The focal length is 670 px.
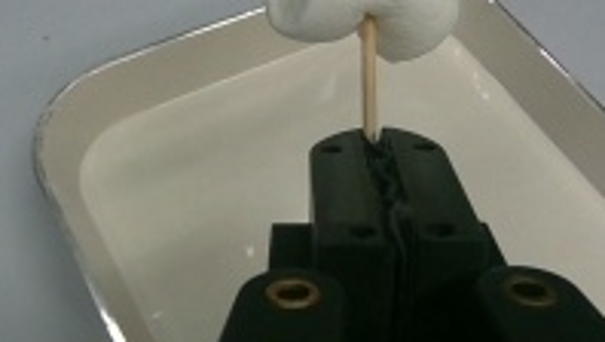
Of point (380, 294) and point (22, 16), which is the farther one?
point (22, 16)

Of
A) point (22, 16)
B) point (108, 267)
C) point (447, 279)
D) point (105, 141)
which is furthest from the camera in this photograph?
point (22, 16)

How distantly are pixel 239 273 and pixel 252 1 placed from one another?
0.10 metres

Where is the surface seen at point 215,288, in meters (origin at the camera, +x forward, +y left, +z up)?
(0.172, 0.022, -0.030)

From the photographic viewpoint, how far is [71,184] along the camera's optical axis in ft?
0.58

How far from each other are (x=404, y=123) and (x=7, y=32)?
130mm

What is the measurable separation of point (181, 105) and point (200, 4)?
46 mm

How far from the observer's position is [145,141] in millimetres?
193

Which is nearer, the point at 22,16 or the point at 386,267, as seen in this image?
the point at 386,267

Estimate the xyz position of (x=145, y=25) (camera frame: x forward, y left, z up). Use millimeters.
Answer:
(220, 52, 48)

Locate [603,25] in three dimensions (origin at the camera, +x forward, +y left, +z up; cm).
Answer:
(24.4, -11.2, 5.4)

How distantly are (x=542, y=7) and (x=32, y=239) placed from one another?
0.19 meters

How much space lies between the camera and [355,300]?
79 mm

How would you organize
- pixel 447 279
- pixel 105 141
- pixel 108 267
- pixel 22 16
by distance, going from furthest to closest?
pixel 22 16, pixel 105 141, pixel 108 267, pixel 447 279

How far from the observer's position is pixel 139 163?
18.9 centimetres

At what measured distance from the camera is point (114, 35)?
0.709 feet

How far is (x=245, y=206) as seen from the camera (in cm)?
18.6

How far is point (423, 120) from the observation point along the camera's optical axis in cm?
20.9

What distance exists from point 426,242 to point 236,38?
0.14 metres

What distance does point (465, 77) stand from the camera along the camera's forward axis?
0.22 m

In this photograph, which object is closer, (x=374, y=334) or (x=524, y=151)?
(x=374, y=334)

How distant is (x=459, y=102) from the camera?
214mm
